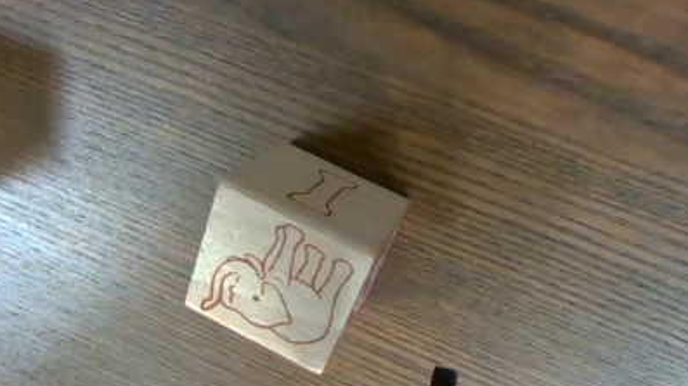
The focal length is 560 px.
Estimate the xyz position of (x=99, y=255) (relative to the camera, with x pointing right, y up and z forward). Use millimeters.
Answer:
(-66, -17, 151)

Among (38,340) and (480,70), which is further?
(38,340)

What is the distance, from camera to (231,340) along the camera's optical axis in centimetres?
14.6

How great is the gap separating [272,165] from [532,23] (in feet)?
0.180

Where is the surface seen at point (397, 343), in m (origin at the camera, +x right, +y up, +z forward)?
(0.013, -0.036, 0.132)

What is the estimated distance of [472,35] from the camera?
10.8 centimetres

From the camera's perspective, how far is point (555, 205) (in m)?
0.112

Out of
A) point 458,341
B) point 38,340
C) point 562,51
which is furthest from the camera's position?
point 38,340

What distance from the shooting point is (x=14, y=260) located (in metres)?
0.161

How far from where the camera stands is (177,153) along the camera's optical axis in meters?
0.134

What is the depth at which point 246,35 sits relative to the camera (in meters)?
0.121

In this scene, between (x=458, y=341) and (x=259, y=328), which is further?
(x=458, y=341)

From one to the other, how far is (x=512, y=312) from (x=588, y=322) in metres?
0.016

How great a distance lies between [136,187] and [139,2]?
0.043 metres

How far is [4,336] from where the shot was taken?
0.565 ft

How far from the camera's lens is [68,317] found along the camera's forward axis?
0.529ft

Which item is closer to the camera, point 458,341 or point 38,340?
point 458,341

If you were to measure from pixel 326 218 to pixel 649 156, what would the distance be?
6.1 cm

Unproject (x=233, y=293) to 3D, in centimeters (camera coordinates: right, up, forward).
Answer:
(-2.1, -1.9, 10.4)

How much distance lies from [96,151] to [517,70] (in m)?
0.101

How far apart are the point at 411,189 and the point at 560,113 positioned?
0.033 metres

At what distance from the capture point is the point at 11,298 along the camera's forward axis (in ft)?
0.545

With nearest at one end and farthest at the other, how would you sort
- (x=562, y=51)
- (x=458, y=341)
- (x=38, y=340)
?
(x=562, y=51) → (x=458, y=341) → (x=38, y=340)
